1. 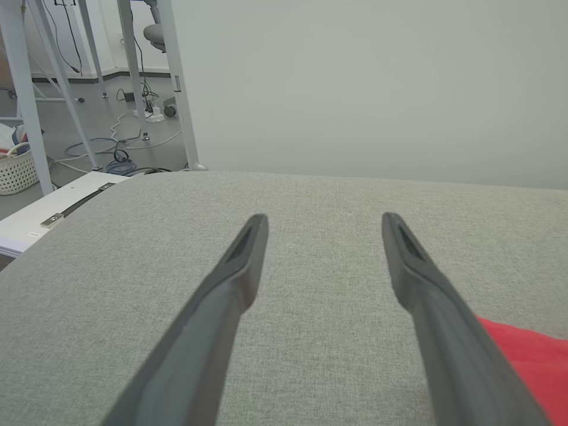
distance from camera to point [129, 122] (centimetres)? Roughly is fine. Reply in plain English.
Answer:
The distance from the camera to point [129, 122] is 182 centimetres.
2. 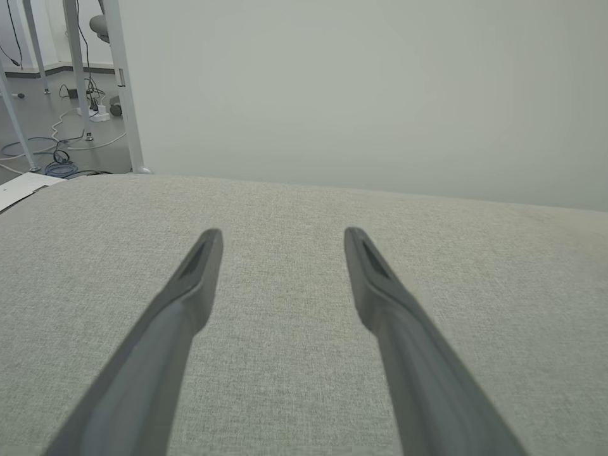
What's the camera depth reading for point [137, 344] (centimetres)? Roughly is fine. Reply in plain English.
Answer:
The camera is separated from point [137, 344] by 6 centimetres.
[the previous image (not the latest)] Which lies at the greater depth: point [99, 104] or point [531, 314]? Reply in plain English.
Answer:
Comparing point [531, 314] and point [99, 104], the more distant object is point [99, 104].
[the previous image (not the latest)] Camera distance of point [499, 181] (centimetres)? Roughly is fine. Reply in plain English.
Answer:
The range from the camera to point [499, 181] is 64 centimetres.
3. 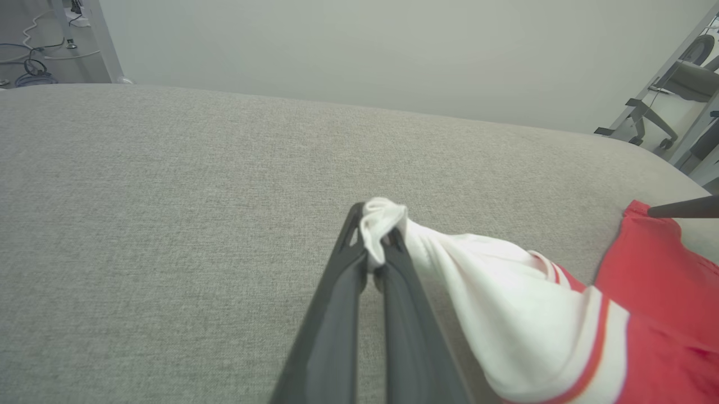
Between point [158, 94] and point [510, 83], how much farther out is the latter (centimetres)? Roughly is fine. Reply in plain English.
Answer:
Taking point [158, 94] as the reference, point [510, 83] is farther away by 30 centimetres.
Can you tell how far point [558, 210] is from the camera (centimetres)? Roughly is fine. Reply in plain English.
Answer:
From where the picture was taken, point [558, 210] is about 27 centimetres away.
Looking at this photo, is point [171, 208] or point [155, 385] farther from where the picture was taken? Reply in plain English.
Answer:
Measured from the camera, the farther of point [171, 208] and point [155, 385] is point [171, 208].
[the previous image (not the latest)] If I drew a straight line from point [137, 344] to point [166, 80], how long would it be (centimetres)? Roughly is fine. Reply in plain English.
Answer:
A straight line from point [137, 344] to point [166, 80] would be 64 centimetres long.
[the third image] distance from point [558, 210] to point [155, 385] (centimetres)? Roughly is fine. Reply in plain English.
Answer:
The distance separating point [558, 210] and point [155, 385] is roughly 34 centimetres.
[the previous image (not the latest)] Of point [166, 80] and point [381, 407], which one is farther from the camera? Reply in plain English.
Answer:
Of point [381, 407] and point [166, 80], the more remote from the camera is point [166, 80].
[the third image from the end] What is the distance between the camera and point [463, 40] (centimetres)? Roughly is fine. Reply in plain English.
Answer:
The depth of point [463, 40] is 50 centimetres.
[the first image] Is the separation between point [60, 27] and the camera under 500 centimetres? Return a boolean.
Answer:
true
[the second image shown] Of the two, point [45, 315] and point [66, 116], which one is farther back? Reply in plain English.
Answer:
Between point [45, 315] and point [66, 116], the object deeper in the scene is point [66, 116].
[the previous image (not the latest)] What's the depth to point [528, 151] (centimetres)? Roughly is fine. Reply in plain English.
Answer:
Point [528, 151] lies at roughly 66 centimetres from the camera.
